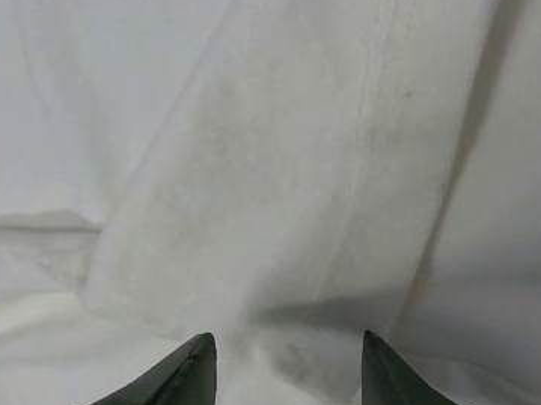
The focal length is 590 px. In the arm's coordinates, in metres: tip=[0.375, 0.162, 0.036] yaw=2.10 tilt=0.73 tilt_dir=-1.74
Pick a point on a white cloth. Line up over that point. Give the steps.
White cloth: at (481, 143)
Going straight down, the gripper lands at: (320, 326)
Gap right in the picture: about 0.035 m
Gap up in the picture: about 0.052 m
Picture right, in the arm's axes = (cos(yaw), sin(yaw)) = (cos(2.10), sin(2.10)) = (-0.505, 0.863)
Picture up, in the arm's axes = (-sin(yaw), cos(yaw)) = (-0.863, -0.505)
Move = gap right * picture right + gap up * picture up = 0.035 * (-0.505, 0.863) + 0.052 * (-0.863, -0.505) = (-0.063, 0.004) m
Goal = tip + move = (0.375, 0.162) + (-0.063, 0.004) = (0.312, 0.166) m
Distance to move = sqrt((-0.063)^2 + 0.004^2) = 0.063 m
Lined up before moving (within 0.02 m)? 0.063 >= 0.02, so no
